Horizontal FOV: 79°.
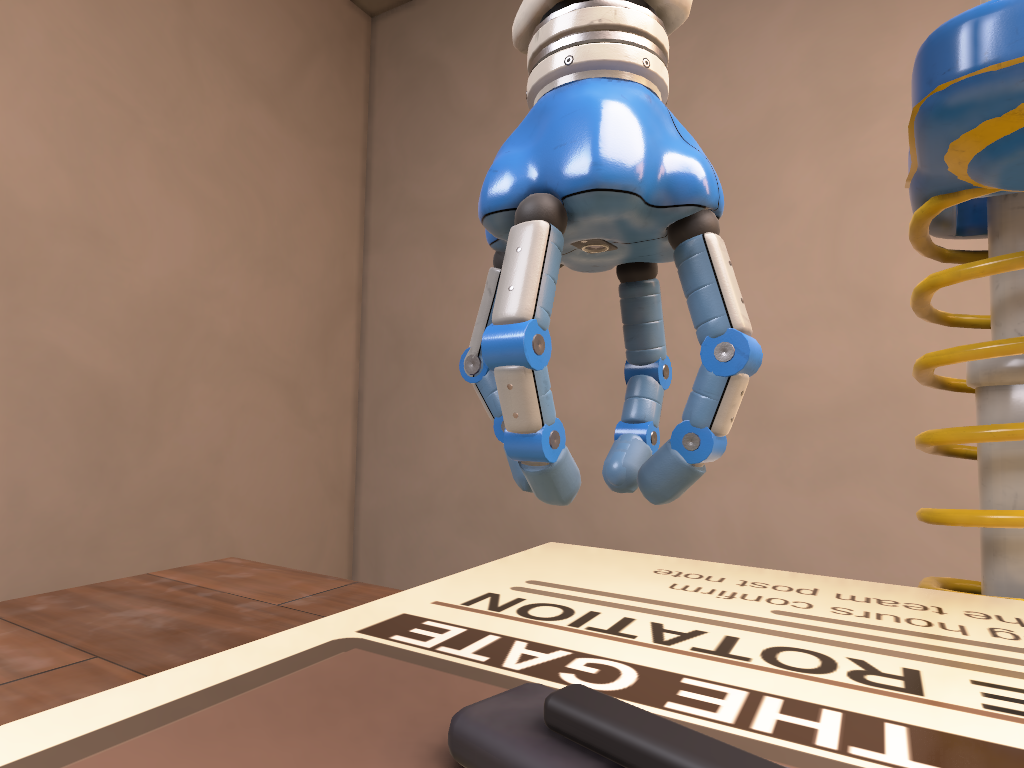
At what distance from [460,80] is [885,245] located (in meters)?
1.715

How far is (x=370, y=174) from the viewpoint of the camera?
2.757 meters

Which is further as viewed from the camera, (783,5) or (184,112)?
(184,112)

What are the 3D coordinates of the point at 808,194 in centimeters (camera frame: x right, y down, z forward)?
(87.8, -56.1, 183.6)

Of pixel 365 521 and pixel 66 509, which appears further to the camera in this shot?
pixel 365 521

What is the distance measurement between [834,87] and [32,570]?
2.618 m

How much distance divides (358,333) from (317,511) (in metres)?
0.773

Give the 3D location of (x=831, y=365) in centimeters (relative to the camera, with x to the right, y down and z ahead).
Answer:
(91.4, -5.3, 177.5)

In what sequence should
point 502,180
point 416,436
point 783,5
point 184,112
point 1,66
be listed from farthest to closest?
1. point 416,436
2. point 184,112
3. point 783,5
4. point 1,66
5. point 502,180

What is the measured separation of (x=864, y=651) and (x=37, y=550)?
198.7 cm

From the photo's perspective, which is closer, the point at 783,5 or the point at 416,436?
the point at 783,5

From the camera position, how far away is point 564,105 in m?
0.231

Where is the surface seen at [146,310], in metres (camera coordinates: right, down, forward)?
(-1.135, -0.228, 1.927)

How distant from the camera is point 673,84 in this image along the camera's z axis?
2.071 metres

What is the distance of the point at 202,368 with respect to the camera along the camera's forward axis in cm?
208.3

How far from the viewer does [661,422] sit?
6.611ft

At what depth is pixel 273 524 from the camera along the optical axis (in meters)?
2.316

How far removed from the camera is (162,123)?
1.981 metres

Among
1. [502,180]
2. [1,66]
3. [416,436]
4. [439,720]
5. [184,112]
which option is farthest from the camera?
[416,436]

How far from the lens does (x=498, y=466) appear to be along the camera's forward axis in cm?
231.8

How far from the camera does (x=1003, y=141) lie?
0.459 meters

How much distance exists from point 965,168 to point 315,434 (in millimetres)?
2332

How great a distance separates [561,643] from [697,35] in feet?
7.159
